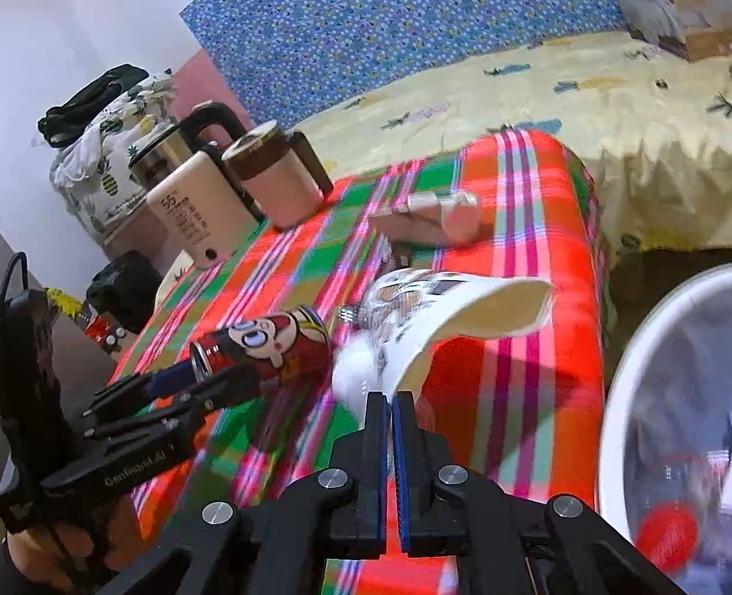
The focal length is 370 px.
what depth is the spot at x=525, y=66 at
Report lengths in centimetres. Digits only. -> 90.5
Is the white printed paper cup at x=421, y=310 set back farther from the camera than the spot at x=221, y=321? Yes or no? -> No.
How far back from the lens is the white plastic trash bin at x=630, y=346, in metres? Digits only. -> 0.158
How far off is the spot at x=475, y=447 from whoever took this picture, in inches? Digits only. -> 6.7
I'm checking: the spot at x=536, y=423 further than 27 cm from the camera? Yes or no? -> No.
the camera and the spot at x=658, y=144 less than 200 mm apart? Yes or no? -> No.
